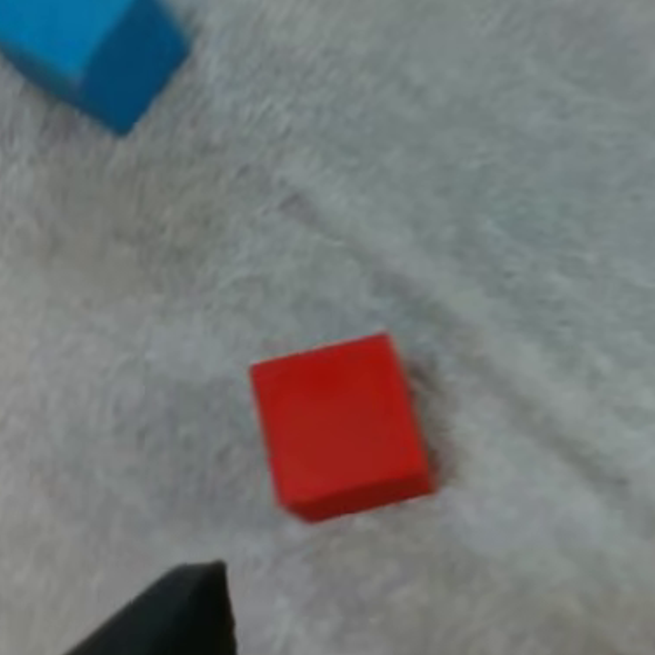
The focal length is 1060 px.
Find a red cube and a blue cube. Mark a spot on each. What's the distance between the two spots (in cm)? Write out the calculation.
Red cube: pixel (339, 428), depth: about 30.2 cm
Blue cube: pixel (79, 34), depth: about 32.6 cm
Gap in the image plane: about 14.5 cm
Depth gap = 32.6 - 30.2 = 2.4 cm
Total distance = sqrt(gap in the image plane^2 + depth gap^2) = sqrt(14.5^2 + 2.4^2) = 14.7 cm
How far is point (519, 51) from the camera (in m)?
0.359
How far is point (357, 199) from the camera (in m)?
0.346
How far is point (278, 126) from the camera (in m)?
0.355
